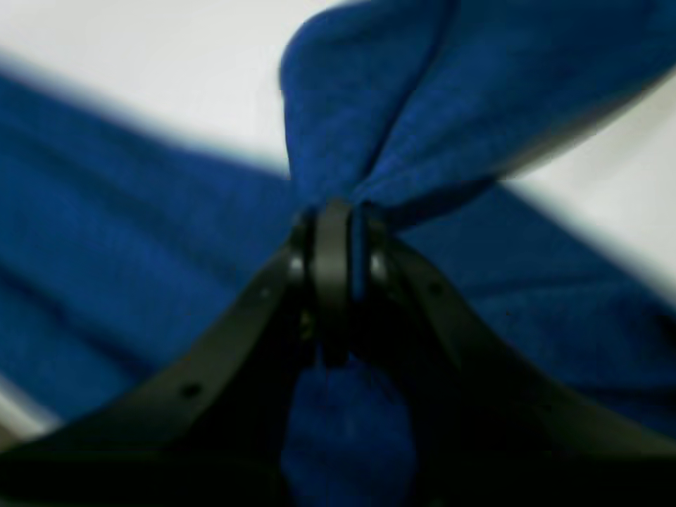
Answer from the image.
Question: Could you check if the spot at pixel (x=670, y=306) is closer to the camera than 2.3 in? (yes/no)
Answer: No

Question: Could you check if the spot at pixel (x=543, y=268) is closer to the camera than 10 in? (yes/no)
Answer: Yes

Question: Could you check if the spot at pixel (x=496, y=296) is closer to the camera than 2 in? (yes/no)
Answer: No

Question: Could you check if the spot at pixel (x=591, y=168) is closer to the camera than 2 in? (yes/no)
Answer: No

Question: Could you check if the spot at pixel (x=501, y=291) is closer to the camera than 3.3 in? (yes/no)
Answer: No

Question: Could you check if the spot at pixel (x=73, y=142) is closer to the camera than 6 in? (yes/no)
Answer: No

